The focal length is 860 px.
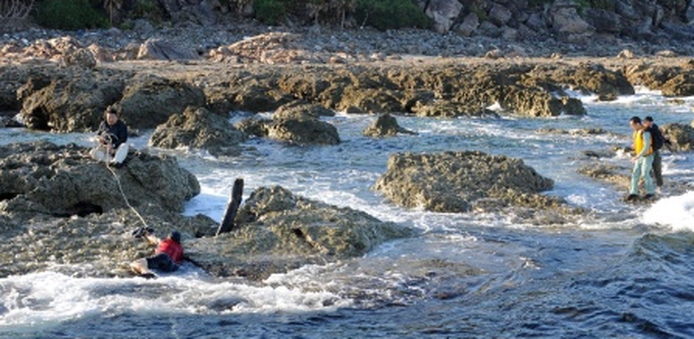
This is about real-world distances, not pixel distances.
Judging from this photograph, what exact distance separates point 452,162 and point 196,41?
34.1m

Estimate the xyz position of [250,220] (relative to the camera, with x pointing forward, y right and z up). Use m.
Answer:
(13.69, -1.52, -0.80)

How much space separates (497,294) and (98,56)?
34745 mm

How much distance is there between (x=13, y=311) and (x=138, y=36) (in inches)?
1640

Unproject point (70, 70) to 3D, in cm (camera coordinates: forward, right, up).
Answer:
(3254, -1033, 369)

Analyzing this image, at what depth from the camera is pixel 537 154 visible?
22792mm

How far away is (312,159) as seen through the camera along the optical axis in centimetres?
2187

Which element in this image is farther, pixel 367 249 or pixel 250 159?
pixel 250 159

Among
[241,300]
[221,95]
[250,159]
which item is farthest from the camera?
[221,95]

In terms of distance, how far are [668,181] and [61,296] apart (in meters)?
13.2

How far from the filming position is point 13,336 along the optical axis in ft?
30.7

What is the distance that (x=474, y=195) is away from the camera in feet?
52.9

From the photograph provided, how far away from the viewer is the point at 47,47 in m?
42.9

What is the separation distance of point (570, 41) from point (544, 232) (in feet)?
178

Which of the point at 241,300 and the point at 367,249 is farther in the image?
the point at 367,249

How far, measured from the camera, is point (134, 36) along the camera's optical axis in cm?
4968

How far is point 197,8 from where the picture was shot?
57704 mm

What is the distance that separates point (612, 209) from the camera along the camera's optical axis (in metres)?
15.9

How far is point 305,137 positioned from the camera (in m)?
24.1

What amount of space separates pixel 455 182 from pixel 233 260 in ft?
20.4

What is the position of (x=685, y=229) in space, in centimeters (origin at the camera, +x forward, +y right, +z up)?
(1418, 560, -99)

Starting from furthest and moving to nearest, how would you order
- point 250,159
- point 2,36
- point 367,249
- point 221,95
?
1. point 2,36
2. point 221,95
3. point 250,159
4. point 367,249

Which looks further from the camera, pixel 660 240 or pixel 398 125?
pixel 398 125
